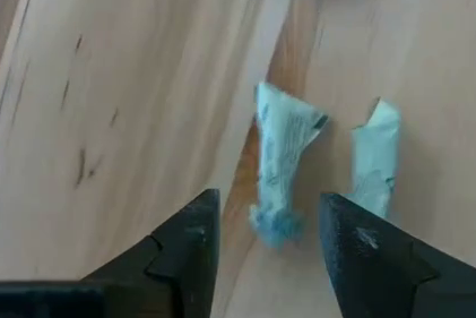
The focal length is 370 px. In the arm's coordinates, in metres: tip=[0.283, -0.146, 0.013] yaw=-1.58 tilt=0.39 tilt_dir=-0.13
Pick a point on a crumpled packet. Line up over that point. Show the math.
Crumpled packet: at (279, 161)
Where the gripper would land: (272, 207)
Gap right in the image ≈ 0.003 m
Gap up in the image ≈ 0.015 m
Image right, in the arm's axes = (cos(yaw), sin(yaw)) = (cos(-1.58), sin(-1.58)) = (-0.009, -1.000)
Image up, in the arm's axes = (-sin(yaw), cos(yaw)) = (1.000, -0.009)
Move = gap right × image right + gap up × image up = 0.003 × (-0.009, -1.000) + 0.015 × (1.000, -0.009) = (0.015, -0.003) m
Target = tip + move = (0.283, -0.146) + (0.015, -0.003) = (0.298, -0.149) m
Length of the move = √(0.015² + (-0.003)²) = 0.015 m
Lined up before moving (within 0.02 m)? 0.015 < 0.02, so yes
